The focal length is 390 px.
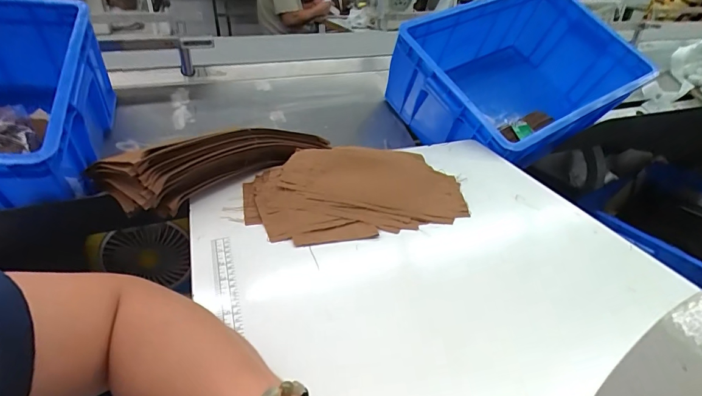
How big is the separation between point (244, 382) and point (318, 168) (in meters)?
0.35

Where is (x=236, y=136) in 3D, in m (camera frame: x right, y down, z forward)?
(-0.169, -0.090, 0.576)

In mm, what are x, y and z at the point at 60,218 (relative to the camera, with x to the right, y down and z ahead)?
(-485, 34, 651)

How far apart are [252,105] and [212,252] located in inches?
17.67

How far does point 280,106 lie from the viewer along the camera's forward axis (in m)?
0.86

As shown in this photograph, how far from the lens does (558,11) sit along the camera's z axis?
0.99 metres

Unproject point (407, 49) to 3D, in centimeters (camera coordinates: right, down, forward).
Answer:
(11.7, -30.5, 80.4)

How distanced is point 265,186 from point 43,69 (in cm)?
47.9

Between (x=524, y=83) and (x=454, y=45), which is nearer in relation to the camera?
(x=454, y=45)

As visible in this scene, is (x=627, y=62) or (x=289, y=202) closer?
(x=289, y=202)

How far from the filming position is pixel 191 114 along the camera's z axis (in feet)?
2.61

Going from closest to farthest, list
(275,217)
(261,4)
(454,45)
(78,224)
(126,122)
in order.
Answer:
(275,217), (78,224), (126,122), (454,45), (261,4)

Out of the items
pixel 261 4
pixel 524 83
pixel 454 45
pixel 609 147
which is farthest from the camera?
pixel 261 4

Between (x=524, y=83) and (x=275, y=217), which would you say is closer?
(x=275, y=217)

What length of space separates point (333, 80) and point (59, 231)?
65.6 cm

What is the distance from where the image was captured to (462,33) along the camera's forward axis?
36.64 inches

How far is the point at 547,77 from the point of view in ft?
3.59

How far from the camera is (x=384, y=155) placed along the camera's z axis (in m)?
0.63

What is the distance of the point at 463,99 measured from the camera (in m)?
0.71

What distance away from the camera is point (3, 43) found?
660mm

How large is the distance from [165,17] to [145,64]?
1.682 feet

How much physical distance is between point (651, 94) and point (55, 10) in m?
1.46

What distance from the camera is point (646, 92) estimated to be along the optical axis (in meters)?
1.15
